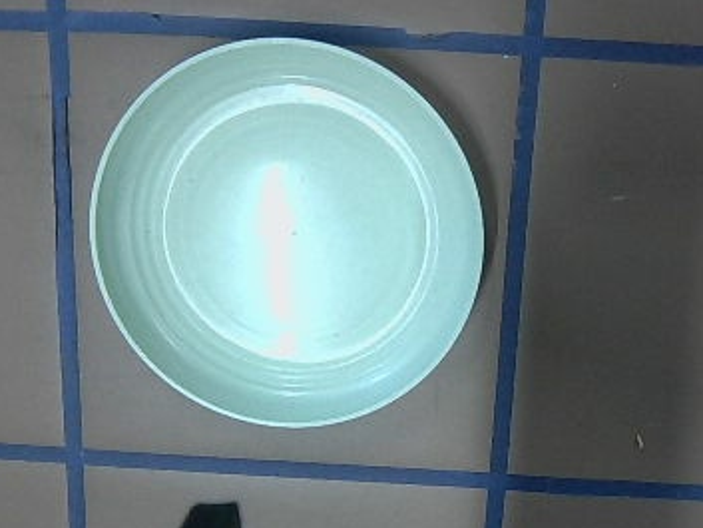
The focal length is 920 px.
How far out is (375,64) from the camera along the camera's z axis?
468mm

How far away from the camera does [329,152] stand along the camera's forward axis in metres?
0.485

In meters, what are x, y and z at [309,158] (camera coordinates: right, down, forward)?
(-0.021, -0.055, 0.487)

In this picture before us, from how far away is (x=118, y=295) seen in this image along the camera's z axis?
0.499m

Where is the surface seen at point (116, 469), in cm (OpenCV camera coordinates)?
(-13.1, 11.5, 52.8)

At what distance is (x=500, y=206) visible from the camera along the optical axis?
18.93 inches

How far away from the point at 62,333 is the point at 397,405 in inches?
7.34

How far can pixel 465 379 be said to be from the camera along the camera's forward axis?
0.497 meters

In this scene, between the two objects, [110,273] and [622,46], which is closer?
[622,46]

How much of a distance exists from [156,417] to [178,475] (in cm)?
3.5

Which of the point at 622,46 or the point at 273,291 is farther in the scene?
the point at 273,291

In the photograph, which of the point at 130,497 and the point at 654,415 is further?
the point at 130,497

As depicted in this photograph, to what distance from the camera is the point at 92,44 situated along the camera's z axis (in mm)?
496

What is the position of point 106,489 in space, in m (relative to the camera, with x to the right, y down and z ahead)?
(-0.137, 0.127, 0.531)

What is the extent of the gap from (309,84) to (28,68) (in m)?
0.147

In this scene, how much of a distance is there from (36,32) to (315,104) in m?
0.149

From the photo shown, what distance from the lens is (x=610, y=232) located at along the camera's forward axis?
1.561 feet

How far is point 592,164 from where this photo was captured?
1.549 ft

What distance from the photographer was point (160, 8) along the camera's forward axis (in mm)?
489

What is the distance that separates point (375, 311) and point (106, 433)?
16.7cm

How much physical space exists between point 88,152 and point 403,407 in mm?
215
